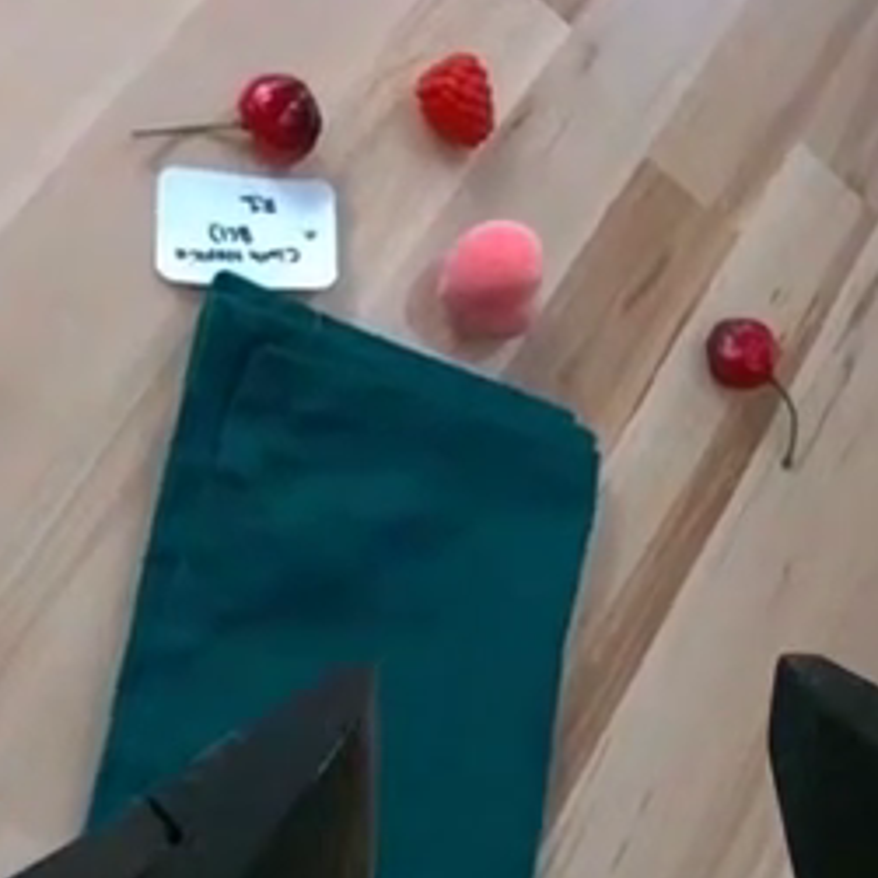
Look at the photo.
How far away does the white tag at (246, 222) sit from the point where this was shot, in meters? That's 0.324 m.
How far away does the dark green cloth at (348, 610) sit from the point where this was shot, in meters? That's 0.315 m.
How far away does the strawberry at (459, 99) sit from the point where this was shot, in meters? That's 0.339 m.
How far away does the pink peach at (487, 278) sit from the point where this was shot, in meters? That's 0.327 m.
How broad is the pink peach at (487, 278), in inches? It measures about 1.2 in.
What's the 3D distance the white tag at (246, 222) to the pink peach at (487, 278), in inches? Somewhere around 2.8 in.
